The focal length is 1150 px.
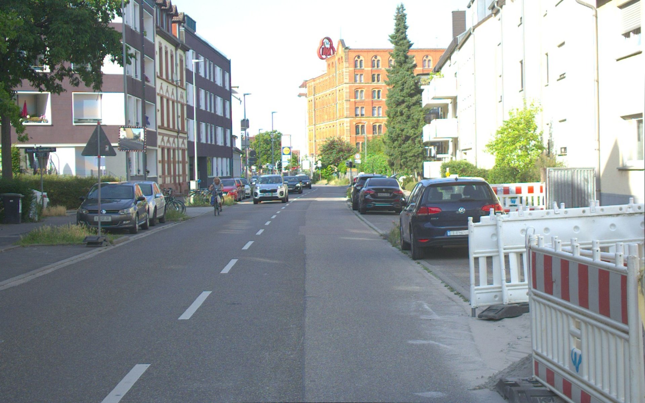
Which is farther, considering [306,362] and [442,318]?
[442,318]

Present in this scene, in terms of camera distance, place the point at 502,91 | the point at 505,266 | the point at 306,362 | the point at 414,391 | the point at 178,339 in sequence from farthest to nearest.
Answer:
the point at 502,91 → the point at 505,266 → the point at 178,339 → the point at 306,362 → the point at 414,391

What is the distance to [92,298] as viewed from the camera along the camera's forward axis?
591 inches

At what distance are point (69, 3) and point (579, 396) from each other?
40.1m

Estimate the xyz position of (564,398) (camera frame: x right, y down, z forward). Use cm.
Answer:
(157, 128, 738)

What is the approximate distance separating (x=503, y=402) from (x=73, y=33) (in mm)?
38544

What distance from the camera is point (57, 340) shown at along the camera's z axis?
11.0 metres

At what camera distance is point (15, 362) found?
9761mm

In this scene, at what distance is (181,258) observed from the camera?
21635mm

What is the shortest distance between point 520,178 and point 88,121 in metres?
27.4

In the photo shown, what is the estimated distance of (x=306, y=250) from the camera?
23.5 metres

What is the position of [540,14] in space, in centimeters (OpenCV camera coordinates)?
(890, -735, 4664)

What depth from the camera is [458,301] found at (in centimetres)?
1402

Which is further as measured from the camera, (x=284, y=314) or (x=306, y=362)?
(x=284, y=314)

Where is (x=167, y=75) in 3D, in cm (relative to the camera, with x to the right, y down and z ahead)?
(-1014, -806, 7657)

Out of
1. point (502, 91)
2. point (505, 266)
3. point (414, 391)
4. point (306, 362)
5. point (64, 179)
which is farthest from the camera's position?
point (502, 91)

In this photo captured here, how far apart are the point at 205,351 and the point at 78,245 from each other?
1660 centimetres

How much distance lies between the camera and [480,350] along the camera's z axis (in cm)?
1017

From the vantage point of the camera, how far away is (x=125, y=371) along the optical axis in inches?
362

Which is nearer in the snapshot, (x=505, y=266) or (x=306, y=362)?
(x=306, y=362)

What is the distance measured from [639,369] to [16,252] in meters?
20.0

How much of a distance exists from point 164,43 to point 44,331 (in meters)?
65.9

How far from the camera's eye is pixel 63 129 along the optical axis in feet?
206
